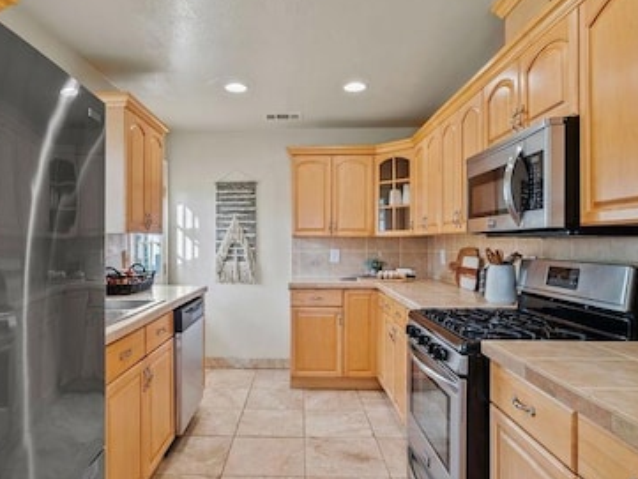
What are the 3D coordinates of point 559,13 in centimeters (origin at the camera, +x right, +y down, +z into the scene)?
(86, -81, 176)

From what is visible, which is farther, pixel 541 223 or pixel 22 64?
pixel 541 223

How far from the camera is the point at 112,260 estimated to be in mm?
3062

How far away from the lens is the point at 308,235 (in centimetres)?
442

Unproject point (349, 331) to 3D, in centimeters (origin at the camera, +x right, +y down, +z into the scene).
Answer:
(24, 81, 391)

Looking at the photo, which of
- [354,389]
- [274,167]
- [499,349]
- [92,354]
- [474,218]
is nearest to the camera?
[92,354]

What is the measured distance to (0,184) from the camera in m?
0.73

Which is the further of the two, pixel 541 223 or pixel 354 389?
pixel 354 389

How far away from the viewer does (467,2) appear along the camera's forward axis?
2359 millimetres

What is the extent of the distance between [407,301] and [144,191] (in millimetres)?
1932

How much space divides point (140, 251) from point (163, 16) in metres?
2.07

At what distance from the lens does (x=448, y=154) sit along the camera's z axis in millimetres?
3159

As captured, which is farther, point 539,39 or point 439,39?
point 439,39

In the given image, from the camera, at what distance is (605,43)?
1.53 metres

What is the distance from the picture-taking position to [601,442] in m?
1.01

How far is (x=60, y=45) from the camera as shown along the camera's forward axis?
256cm

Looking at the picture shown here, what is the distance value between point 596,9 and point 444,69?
5.69 ft

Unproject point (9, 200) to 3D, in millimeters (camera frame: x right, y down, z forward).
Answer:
(-545, -67, 755)

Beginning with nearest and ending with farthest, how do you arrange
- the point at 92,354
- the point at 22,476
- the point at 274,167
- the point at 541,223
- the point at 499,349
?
1. the point at 22,476
2. the point at 92,354
3. the point at 499,349
4. the point at 541,223
5. the point at 274,167

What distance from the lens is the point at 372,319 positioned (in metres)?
3.92

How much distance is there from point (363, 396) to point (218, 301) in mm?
1764

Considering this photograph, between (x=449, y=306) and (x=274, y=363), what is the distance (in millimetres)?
2526

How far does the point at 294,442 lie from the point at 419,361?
1.23 m
